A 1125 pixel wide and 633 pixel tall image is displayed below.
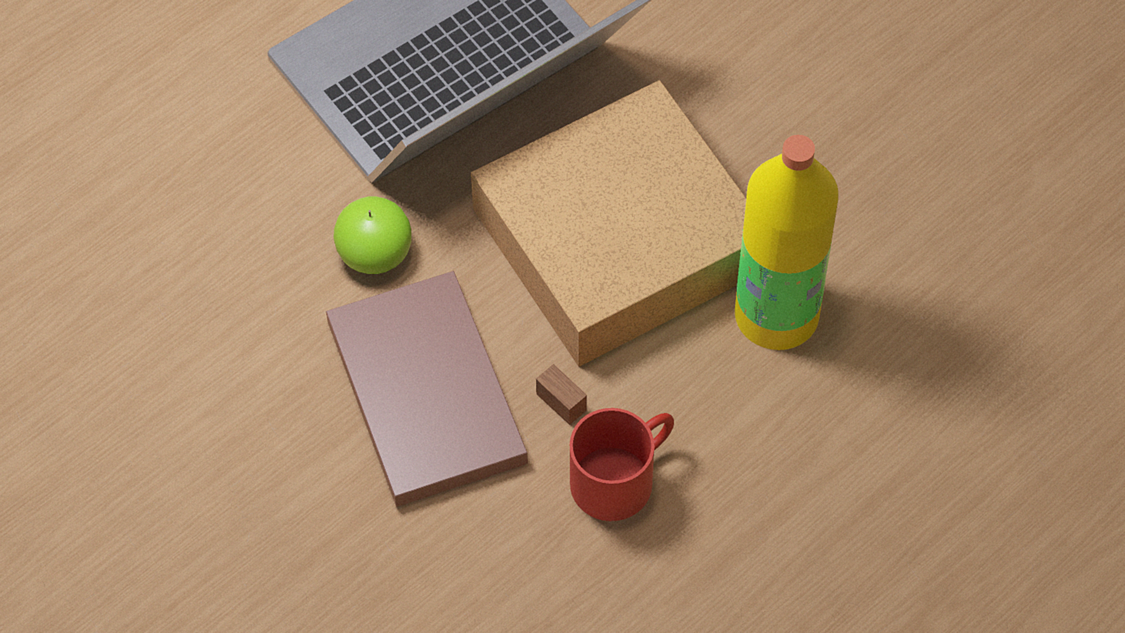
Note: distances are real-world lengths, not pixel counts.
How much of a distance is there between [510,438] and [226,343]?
32.2cm

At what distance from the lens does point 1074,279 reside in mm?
2731

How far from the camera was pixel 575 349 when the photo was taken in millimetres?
2659

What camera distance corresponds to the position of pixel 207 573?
8.433 feet

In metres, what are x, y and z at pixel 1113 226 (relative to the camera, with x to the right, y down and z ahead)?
(0.583, -0.095, 2.763)

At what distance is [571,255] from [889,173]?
379 millimetres

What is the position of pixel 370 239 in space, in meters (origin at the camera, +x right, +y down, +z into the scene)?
(-0.198, -0.079, 2.680)

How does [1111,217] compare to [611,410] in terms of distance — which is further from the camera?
[1111,217]

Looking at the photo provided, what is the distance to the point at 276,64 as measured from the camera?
286.0 cm

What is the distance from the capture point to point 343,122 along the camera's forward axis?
9.252 ft

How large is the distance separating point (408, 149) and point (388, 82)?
215 millimetres

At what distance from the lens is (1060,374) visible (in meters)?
2.67

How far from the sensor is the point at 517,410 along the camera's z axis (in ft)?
8.72

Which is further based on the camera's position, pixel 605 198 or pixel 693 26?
pixel 693 26

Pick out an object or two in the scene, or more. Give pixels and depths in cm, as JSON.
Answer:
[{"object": "laptop", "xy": [428, 67], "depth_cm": 285.4}, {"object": "bottle", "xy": [785, 247], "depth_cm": 251.4}]

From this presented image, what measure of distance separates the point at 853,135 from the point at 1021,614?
57.6cm

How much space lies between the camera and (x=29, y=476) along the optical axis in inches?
103.30
